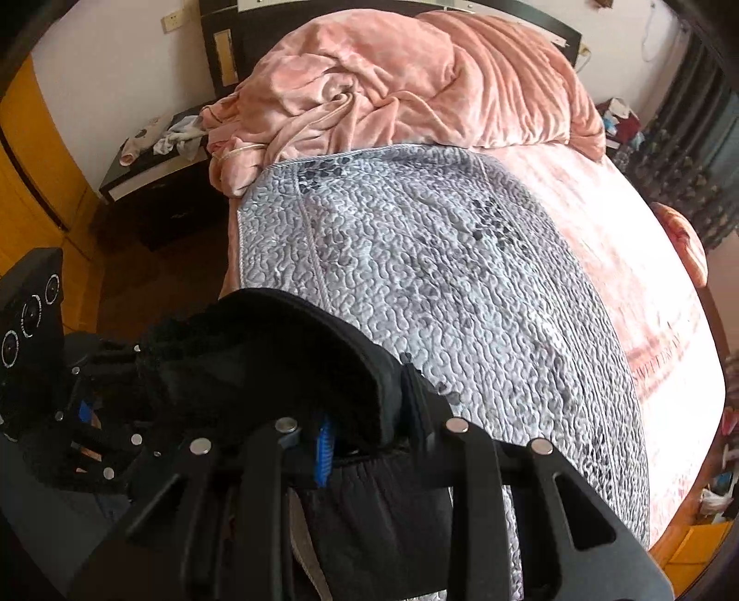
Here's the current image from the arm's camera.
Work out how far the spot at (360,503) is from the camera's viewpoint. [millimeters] 342 millimeters
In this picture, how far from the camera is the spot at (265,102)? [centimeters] 47.3 centimeters
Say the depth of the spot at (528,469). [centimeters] 6.3 centimeters
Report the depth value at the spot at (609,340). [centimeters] 49.9 centimeters
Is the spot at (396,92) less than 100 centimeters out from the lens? Yes
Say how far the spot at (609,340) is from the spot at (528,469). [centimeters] 69.0 centimeters
